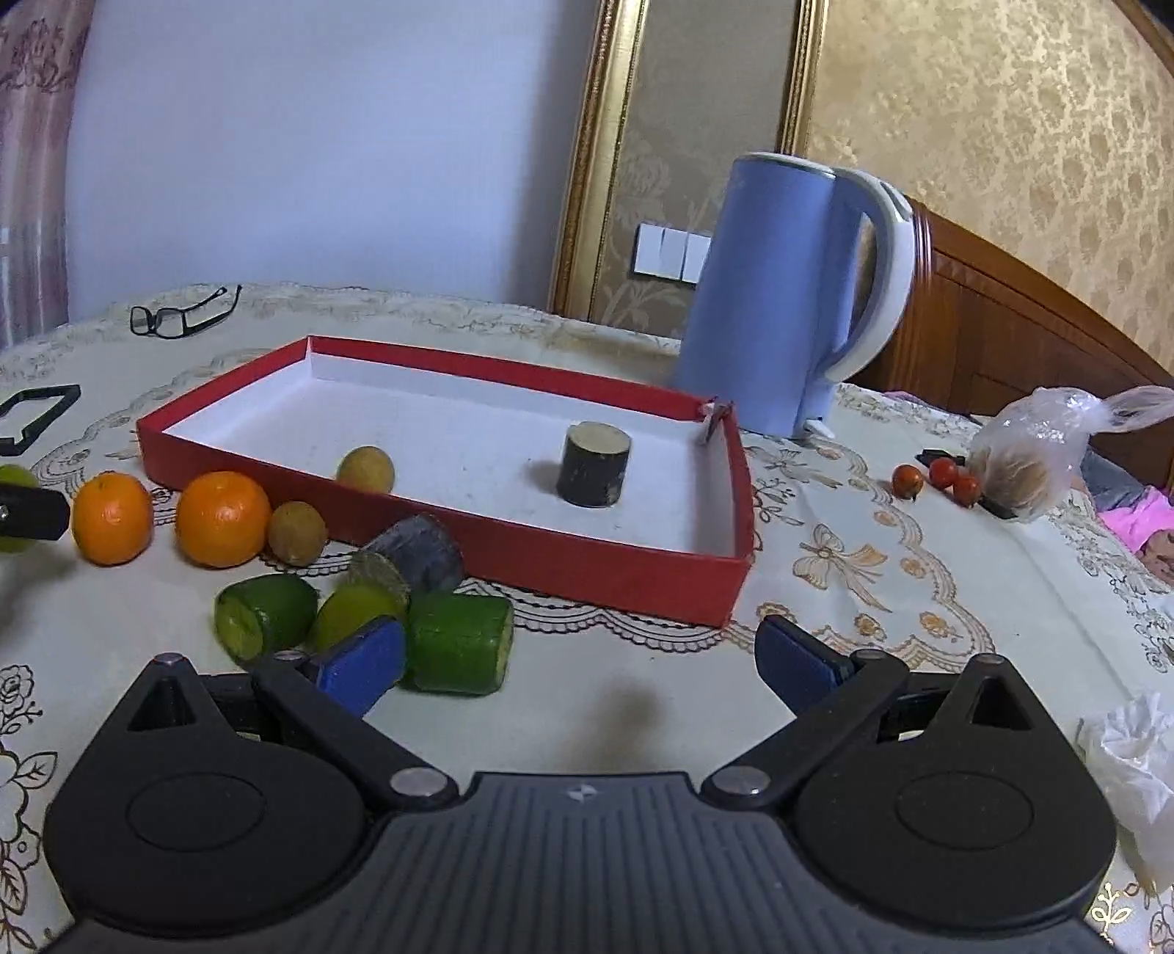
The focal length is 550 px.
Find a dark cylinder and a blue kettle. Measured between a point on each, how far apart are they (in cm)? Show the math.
Dark cylinder: pixel (596, 452), depth ≈ 26.7 cm
Blue kettle: pixel (768, 343), depth ≈ 40.1 cm
Offset across the image ≈ 16.9 cm
Depth offset = 40.1 - 26.7 = 13.4 cm
Straight-line distance = √(offset across the image² + depth offset²) = √(16.9² + 13.4²) = 21.6 cm
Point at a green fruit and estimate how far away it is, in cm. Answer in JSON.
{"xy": [263, 614], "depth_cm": 15.0}
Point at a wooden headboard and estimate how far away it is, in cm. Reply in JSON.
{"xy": [988, 332], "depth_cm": 93.6}
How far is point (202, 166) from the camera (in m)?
0.777
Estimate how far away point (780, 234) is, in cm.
36.9
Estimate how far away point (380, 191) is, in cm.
87.2
